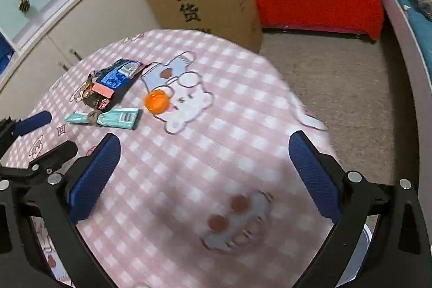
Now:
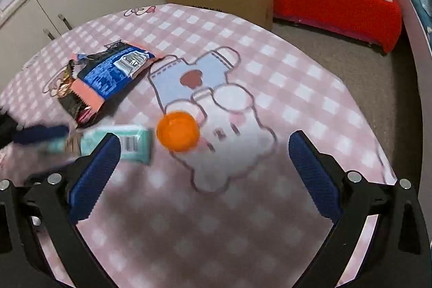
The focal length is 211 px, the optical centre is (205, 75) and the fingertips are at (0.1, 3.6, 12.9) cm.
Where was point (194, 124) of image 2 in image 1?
[167, 97]
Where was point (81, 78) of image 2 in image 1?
[98, 82]
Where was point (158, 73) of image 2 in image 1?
[147, 74]
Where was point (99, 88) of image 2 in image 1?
[110, 85]
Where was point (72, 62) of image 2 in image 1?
[91, 76]
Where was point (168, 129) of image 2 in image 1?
[152, 101]
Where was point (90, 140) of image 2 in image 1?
[105, 115]
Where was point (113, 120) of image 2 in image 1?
[120, 105]
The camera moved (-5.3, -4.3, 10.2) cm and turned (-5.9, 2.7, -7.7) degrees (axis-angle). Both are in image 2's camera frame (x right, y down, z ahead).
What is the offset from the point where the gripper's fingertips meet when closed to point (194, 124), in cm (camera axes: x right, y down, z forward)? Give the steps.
Same point in image 1: (167, 97)
Lens distortion: small
Corrected for the turn = (167, 97) rotated by (5.9, -2.7, 7.7) degrees = (156, 69)
Disparity in y = 69 - 124 = -55 px
Pixels from centre = 69 - 75 = -6 px
Depth = (focal length * move down - pixels from centre * move ahead) / disparity = (211 * (-4.3) - (-6) * 10.2) / (-55) = (-907.3 - (-61.2)) / (-55) = -846.1 / (-55) = 15.4 cm
Right of the camera = (x - centre x) * depth / focal length = (194 - 205) * 15.4 / 211 = -0.8 cm
Down from the camera = (y - centre y) * depth / focal length = (124 - 75) * 15.4 / 211 = 3.6 cm
Offset = (right, down, depth) - fingertips = (-0.8, 3.6, 15.4) - (0.1, 3.6, 12.9) = (-0.9, 0.0, 2.5) cm
Would closing now pinch that exact spot? no
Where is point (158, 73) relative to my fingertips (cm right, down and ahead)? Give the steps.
Same point in image 1: (147, 74)
Lens distortion: small
Corrected for the turn = (147, 74) rotated by (5.9, -2.7, 7.7) degrees = (138, 43)
Disparity in y = 43 - 73 = -30 px
Pixels from centre = 43 - 75 = -32 px
Depth = (focal length * move down - pixels from centre * move ahead) / disparity = (211 * (-4.3) - (-32) * 10.2) / (-30) = (-907.3 - (-326.4)) / (-30) = -580.9 / (-30) = 19.4 cm
Right of the camera = (x - centre x) * depth / focal length = (158 - 205) * 19.4 / 211 = -4.3 cm
Down from the camera = (y - centre y) * depth / focal length = (73 - 75) * 19.4 / 211 = -0.2 cm
Offset = (right, down, depth) - fingertips = (-4.3, -0.2, 19.4) - (0.1, 3.6, 12.9) = (-4.4, -3.8, 6.5) cm
Would closing now pinch that exact spot? no
